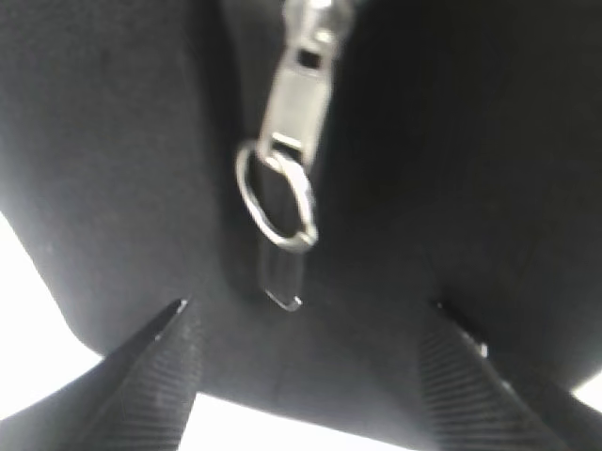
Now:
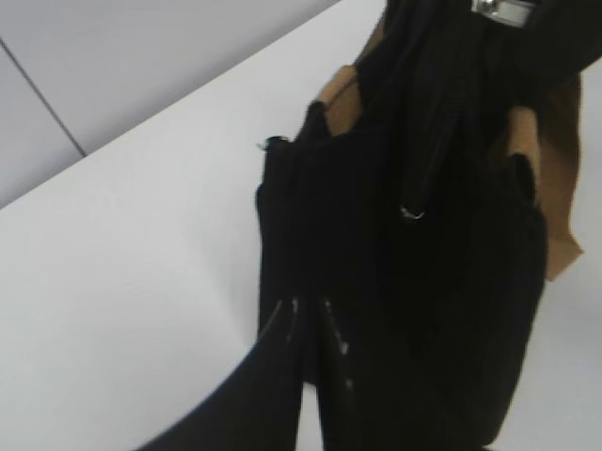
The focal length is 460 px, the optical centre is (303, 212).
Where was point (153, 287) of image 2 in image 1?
out of view
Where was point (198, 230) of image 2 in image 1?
out of view
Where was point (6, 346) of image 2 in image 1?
out of view
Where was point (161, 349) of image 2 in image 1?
out of view
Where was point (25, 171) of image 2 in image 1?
out of view
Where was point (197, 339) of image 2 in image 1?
out of view
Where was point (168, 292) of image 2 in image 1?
out of view
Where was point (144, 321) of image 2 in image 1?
out of view
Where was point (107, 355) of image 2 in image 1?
out of view
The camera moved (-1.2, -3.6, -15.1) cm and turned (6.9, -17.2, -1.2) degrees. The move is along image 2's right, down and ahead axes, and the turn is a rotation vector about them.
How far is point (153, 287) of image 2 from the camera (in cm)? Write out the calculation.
Match in image 1: out of view, so can't triangulate
Depth by eye ≈ 30.7 cm
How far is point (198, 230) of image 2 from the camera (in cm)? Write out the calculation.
Match in image 1: out of view, so can't triangulate
Depth by eye ≈ 33.4 cm
